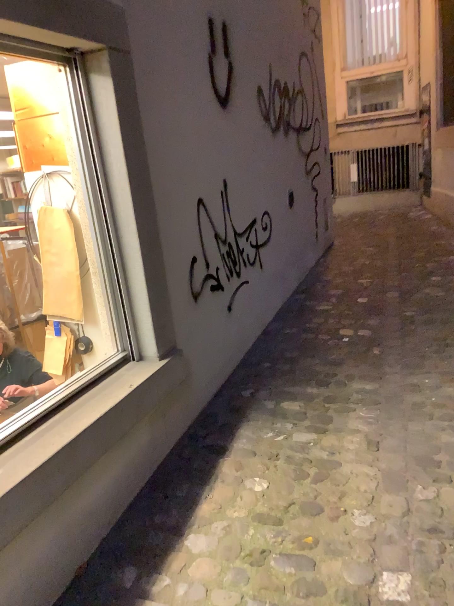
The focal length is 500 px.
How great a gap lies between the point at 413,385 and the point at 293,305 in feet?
4.27

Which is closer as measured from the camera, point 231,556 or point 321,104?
point 231,556

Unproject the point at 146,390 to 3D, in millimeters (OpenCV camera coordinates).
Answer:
(-296, 351, 1873)

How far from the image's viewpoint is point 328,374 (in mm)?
2559

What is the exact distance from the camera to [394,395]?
2.29 m

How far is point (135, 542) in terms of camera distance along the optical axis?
166 centimetres

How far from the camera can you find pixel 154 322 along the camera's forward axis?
80.0 inches

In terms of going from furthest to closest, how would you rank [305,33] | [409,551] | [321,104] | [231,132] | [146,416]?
[321,104] → [305,33] → [231,132] → [146,416] → [409,551]

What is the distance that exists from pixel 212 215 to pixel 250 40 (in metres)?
1.25

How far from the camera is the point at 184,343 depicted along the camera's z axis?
89.1 inches

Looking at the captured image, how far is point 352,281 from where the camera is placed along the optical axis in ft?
12.7

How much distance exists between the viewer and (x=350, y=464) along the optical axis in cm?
190

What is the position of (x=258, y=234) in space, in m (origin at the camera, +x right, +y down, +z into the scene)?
(0.20, -0.39, 3.16)

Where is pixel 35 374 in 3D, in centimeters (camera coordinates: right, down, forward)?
(-61, 25, 160)

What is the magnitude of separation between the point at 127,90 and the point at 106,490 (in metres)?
1.41

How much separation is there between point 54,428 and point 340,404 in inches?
50.5

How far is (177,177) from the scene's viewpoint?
2.21m

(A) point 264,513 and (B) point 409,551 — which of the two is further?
(A) point 264,513

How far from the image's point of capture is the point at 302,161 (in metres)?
4.16

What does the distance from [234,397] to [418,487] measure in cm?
96

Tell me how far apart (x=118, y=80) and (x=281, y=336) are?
177 centimetres

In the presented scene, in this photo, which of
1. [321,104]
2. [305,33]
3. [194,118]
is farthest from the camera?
[321,104]

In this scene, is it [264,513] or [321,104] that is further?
[321,104]
